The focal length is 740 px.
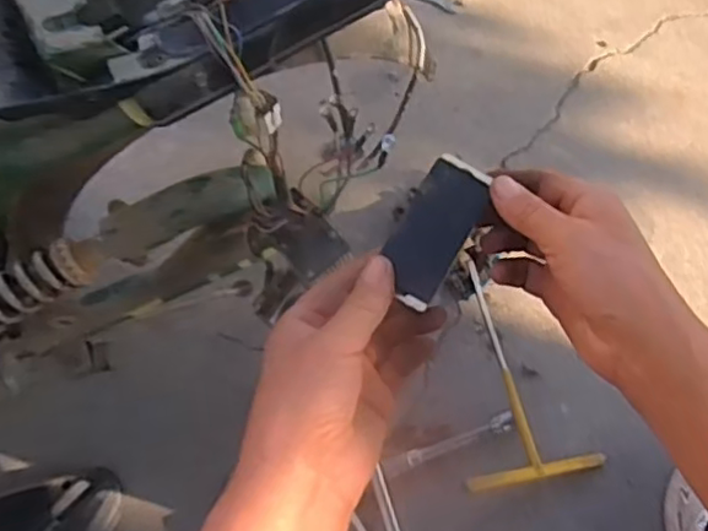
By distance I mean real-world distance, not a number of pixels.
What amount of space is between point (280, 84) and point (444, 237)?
742 millimetres

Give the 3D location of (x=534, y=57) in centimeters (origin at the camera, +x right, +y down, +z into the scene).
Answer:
(28.3, -32.9, 111.0)

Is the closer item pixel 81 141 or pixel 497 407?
pixel 81 141

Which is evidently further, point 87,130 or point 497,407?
point 497,407

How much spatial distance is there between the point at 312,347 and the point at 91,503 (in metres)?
0.62

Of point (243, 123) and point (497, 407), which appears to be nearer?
point (243, 123)

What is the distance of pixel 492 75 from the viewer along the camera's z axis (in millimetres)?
1095

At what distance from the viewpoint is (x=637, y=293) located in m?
0.34

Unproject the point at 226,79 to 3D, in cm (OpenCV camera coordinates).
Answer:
(-8.3, -12.6, 50.9)

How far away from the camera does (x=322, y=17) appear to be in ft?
1.63

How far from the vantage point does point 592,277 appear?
1.143 feet

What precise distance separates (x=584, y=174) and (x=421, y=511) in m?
0.51

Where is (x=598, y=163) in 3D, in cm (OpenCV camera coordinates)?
(35.7, -14.9, 103.0)

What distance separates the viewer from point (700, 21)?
1.10 m

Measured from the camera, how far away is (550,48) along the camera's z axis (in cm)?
111.6

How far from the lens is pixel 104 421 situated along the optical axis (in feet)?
3.02

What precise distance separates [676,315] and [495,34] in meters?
0.91

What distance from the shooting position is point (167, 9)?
549 millimetres

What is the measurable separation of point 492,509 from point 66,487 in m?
0.46

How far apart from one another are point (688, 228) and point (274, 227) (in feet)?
1.99

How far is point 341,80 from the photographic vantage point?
3.776 ft
